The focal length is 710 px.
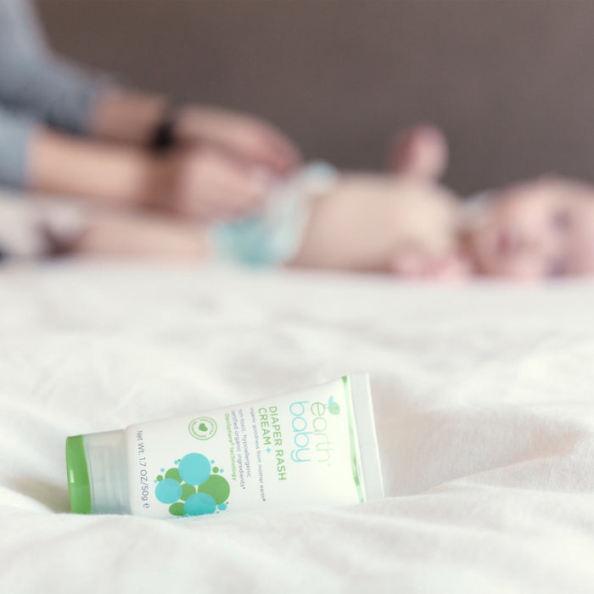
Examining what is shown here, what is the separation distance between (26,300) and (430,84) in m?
0.96

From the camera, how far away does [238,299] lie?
0.80m

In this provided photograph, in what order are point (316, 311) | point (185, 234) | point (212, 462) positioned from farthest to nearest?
point (185, 234), point (316, 311), point (212, 462)

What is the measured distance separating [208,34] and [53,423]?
1.15 metres

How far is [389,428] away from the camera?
0.48m

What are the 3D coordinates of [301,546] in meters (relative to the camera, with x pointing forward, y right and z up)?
(0.33, 0.00, -0.12)

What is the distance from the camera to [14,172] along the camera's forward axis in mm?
1113

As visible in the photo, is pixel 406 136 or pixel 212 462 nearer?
pixel 212 462

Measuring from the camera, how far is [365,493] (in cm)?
40

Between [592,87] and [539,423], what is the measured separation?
1.15 metres

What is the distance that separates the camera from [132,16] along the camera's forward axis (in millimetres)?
1428

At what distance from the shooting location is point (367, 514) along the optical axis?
0.36 m

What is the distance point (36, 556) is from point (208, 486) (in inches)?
4.0

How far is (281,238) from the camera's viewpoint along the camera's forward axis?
122cm

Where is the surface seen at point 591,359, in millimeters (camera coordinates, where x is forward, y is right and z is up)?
(552, 230, -49)

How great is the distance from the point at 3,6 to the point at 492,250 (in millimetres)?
893

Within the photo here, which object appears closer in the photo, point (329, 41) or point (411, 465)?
point (411, 465)

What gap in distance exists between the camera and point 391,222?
4.07ft

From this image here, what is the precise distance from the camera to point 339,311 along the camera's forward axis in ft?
2.57

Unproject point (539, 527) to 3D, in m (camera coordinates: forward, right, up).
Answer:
(0.33, 0.11, -0.11)

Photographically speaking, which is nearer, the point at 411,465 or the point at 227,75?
the point at 411,465

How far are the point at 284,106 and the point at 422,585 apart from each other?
4.16ft

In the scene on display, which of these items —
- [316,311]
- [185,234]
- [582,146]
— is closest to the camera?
[316,311]
